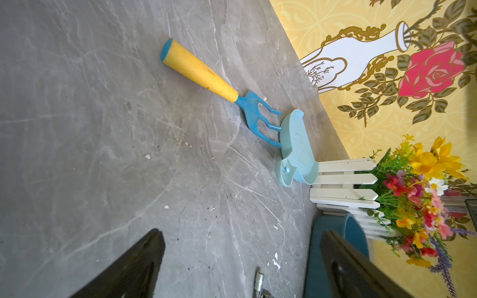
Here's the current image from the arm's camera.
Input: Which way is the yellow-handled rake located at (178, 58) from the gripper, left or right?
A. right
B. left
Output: B
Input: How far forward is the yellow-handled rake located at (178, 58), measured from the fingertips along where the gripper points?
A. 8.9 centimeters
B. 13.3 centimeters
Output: B
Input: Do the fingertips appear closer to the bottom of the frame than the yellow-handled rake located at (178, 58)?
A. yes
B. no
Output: A
